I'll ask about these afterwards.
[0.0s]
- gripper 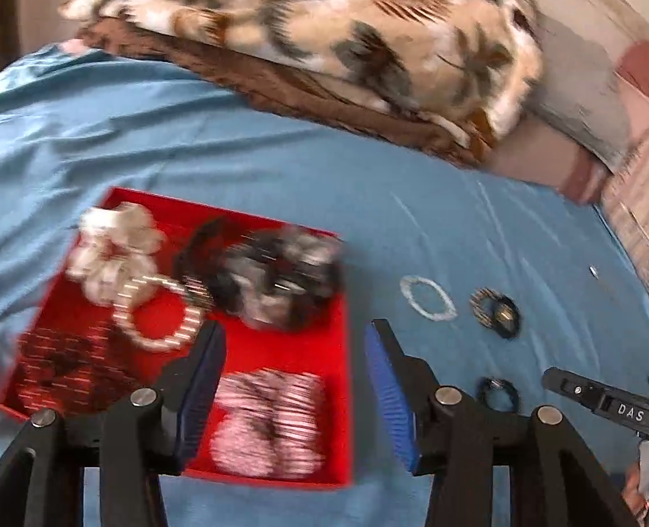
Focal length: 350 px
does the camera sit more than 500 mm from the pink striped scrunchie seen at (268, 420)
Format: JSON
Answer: {"answer": false}
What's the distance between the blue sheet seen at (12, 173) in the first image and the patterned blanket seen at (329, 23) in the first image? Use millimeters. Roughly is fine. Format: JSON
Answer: {"answer_mm": 496}
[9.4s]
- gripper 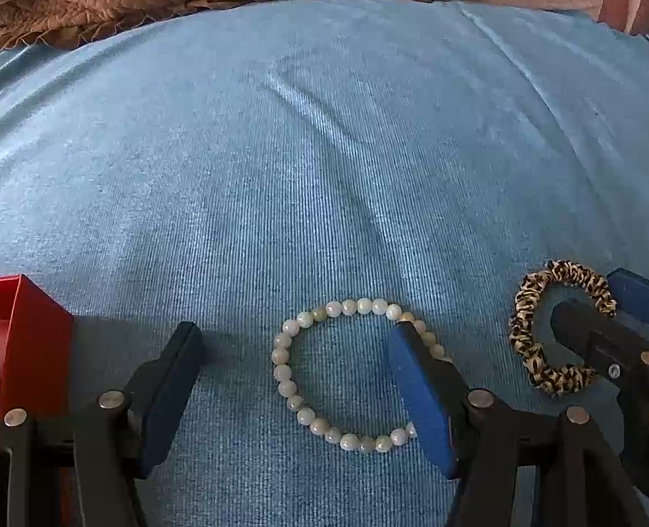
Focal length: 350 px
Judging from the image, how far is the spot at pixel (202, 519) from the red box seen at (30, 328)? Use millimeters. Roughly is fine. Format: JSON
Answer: {"answer_mm": 87}
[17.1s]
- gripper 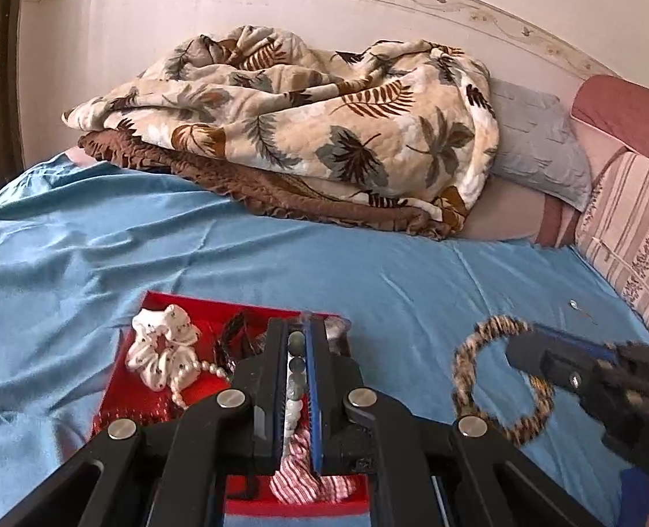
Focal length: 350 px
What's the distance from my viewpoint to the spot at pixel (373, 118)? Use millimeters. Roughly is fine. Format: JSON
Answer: {"answer_mm": 617}
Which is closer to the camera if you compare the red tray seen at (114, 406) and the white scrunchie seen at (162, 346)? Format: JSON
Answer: {"answer": "red tray"}
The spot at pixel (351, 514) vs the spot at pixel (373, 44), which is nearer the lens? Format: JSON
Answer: {"answer": "spot at pixel (351, 514)"}
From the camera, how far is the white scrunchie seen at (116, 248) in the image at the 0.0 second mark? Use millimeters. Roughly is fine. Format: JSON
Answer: {"answer_mm": 252}
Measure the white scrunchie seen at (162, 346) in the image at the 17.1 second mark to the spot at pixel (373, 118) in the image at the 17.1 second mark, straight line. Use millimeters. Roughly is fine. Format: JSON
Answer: {"answer_mm": 527}
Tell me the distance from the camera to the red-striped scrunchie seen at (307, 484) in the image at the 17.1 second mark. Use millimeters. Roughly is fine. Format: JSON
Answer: {"answer_mm": 237}
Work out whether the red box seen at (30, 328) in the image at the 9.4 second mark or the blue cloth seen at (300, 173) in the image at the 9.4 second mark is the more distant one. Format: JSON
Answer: {"answer": "blue cloth"}
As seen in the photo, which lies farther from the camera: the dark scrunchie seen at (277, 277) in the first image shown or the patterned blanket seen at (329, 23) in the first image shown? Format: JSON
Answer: {"answer": "patterned blanket"}
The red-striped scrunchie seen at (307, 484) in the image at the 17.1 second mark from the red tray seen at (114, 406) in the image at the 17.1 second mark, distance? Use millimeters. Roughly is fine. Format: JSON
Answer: {"answer_mm": 176}
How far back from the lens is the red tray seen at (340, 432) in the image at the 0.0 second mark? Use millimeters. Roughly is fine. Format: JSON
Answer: {"answer_mm": 221}
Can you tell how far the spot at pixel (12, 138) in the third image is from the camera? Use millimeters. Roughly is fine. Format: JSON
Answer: {"answer_mm": 744}
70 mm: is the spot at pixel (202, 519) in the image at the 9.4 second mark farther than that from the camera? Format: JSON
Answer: {"answer": true}
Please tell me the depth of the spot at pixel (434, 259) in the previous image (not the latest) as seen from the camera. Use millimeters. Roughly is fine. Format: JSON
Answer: {"answer_mm": 135}
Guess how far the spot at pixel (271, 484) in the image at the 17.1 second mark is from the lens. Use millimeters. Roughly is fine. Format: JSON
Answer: {"answer_mm": 240}
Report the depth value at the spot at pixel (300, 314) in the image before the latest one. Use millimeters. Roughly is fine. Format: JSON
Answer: {"answer_mm": 123}
